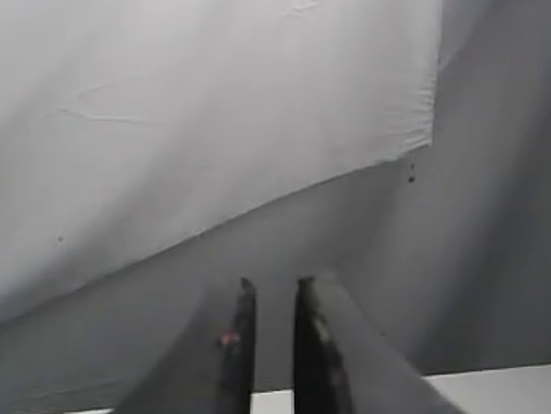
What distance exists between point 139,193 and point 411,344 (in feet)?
1.833

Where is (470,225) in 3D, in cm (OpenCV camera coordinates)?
(30.6, 2.8, 127.7)

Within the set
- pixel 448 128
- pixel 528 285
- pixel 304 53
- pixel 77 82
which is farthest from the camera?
pixel 528 285

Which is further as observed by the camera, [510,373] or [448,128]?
[448,128]

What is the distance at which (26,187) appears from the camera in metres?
0.922

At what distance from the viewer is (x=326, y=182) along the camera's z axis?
1.115 meters

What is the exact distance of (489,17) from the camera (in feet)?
3.666

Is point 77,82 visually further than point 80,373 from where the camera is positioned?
No

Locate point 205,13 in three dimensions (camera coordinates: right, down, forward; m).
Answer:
(-0.082, -0.225, 0.925)

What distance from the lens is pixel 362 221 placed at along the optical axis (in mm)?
1176

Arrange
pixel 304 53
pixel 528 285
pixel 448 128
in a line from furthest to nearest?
pixel 528 285 > pixel 448 128 > pixel 304 53

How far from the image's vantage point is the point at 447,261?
1286 millimetres

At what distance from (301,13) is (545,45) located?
0.421 meters

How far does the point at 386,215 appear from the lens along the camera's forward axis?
3.908 feet

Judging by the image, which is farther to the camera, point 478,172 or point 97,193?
point 478,172

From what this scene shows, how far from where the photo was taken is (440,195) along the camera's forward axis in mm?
1224

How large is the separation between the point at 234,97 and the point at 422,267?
1.496 ft

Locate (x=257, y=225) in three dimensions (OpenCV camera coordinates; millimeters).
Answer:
(-24, 24, 1095)

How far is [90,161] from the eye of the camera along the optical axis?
94.2cm

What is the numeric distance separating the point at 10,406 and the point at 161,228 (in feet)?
0.964

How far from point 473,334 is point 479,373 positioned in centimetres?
46.1

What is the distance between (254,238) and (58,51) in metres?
0.376

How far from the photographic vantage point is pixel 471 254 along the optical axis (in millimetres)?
1303
